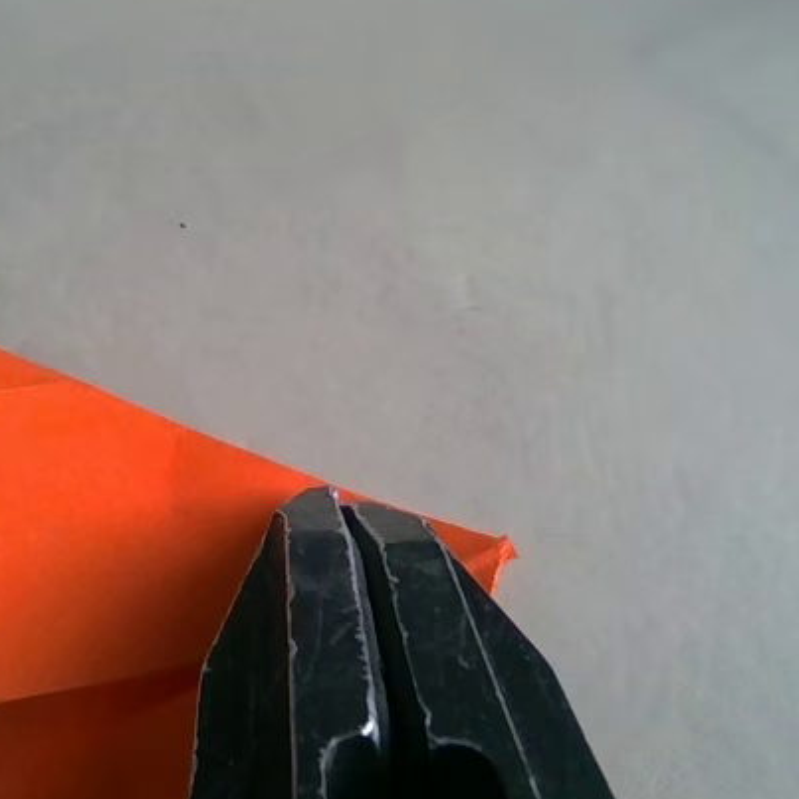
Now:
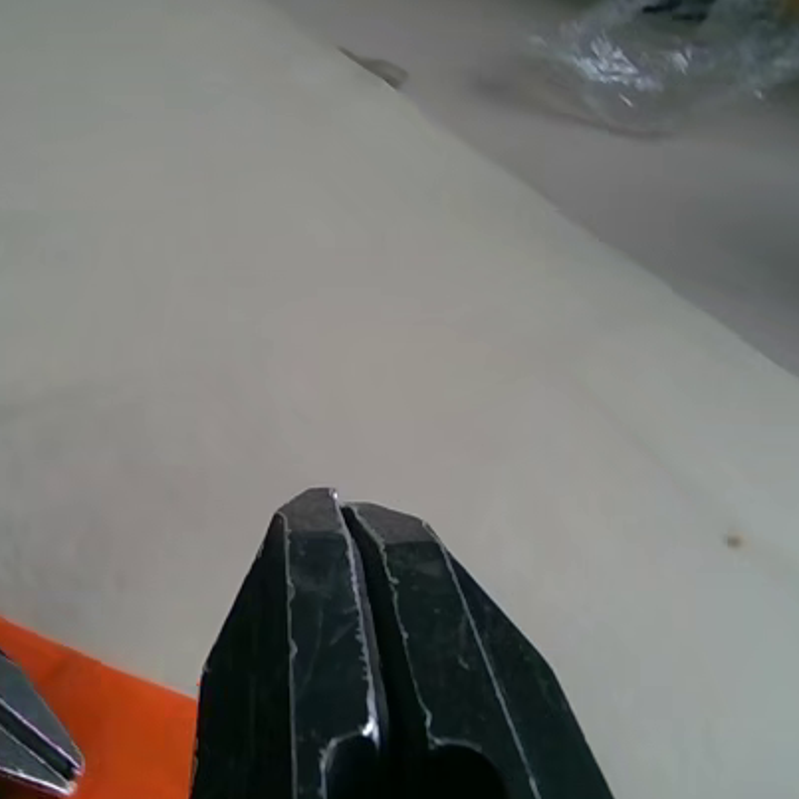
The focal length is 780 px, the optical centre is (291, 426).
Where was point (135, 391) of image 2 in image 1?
[157, 114]
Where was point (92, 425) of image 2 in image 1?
[105, 153]
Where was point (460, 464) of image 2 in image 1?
[560, 182]
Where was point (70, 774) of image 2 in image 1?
moved
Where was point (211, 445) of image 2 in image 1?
[247, 169]
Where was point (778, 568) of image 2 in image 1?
out of view
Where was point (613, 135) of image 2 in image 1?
out of view
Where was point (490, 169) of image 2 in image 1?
out of view
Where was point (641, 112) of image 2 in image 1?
out of view
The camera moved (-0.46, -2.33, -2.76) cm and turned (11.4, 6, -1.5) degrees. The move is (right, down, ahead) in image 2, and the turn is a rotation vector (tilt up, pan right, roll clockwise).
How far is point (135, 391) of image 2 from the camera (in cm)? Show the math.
Match in image 1: (157, 114)
Lens distortion: small
Without the rotation = (157, 114) rotated by (-11.4, -6, 1.5) degrees = (87, 274)
Shift in y = 274 − 391 = -117 px
Pixels from centre = 274 − 426 = -152 px
Depth = (focal length × move down − pixels from centre × move ahead) ÷ shift = (780 × (-2.33) − (-152) × (-2.76)) ÷ (-117) = (-1817.4 − 419.52) ÷ (-117) = -2236.92 ÷ (-117) = 19.1 cm
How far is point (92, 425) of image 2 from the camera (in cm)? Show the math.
Match in image 1: (105, 153)
Lens distortion: small
Without the rotation = (105, 153) rotated by (-11.4, -6, 1.5) degrees = (33, 307)
Shift in y = 307 − 425 = -118 px
Pixels from centre = 307 − 426 = -119 px
Depth = (focal length × move down − pixels from centre × move ahead) ÷ shift = (780 × (-2.33) − (-119) × (-2.76)) ÷ (-118) = (-1817.4 − 328.44) ÷ (-118) = -2145.84 ÷ (-118) = 18.2 cm
